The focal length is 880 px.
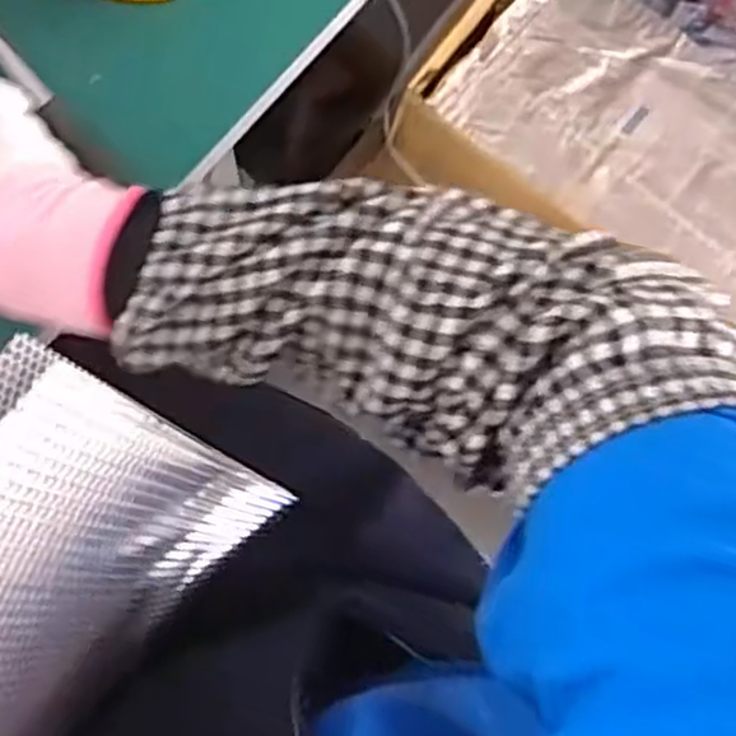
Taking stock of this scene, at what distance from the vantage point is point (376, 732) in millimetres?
274

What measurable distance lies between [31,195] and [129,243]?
55 millimetres

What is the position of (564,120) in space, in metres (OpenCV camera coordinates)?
(0.143, -0.183, 0.650)

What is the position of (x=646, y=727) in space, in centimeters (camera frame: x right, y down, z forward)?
(5.5, 7.1, 20.4)

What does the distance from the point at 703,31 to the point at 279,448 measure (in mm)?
459

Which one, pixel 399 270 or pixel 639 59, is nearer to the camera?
pixel 399 270

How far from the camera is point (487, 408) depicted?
0.32m

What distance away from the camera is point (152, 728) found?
484mm

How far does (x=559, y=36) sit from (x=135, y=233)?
434 millimetres

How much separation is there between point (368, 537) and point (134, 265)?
9.93 inches

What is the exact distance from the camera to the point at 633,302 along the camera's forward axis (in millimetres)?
299

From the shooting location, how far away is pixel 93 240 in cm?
34.7

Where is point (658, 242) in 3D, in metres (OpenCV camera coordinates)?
(0.206, -0.093, 0.658)

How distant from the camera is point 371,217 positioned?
1.122 ft

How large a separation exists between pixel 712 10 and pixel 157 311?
0.55 m

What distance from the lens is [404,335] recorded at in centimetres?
32.5

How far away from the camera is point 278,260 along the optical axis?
336 mm

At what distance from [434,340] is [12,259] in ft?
0.59

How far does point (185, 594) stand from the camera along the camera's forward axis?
489 mm

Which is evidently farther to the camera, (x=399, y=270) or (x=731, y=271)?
(x=731, y=271)
